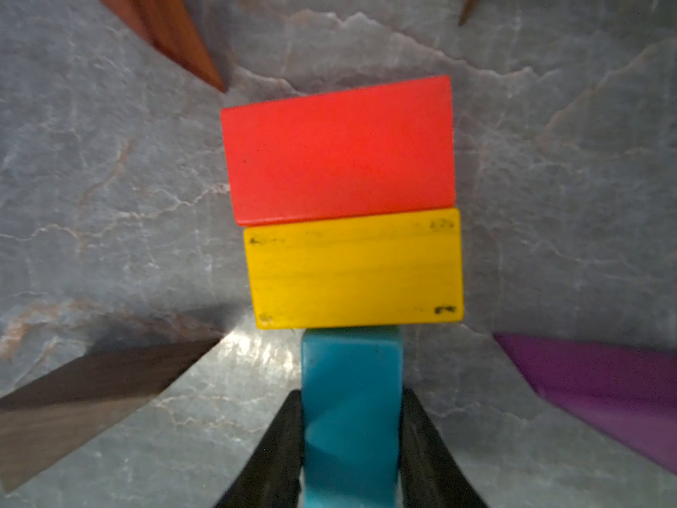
Q1. Which is closer: point [75, 434], point [96, 487]?
A1. point [75, 434]

Q2. How far into the scene is point [114, 412], counting from the camera? [inches] Just the number.
A2. 3

Q3. What depth does the camera see point [130, 238] at? [inches] Just the number.
A3. 4

Q4. Estimate the distance from the camera to point [67, 408]. [inches] Just the number.
A4. 3

Q5. Point [114, 412] to point [171, 66], how far? [inches] Just the number.
A5. 4

Q6. How far does point [171, 66] lie from the point of view of this shot? [inches] Just the number.
A6. 4

Q7. What is the direct line distance between point [96, 487] and point [130, 238]? [inches] Just the number.
A7. 4

Q8. How far is point [181, 144] located from point [75, 434]? [inches] Just the number.
A8. 3

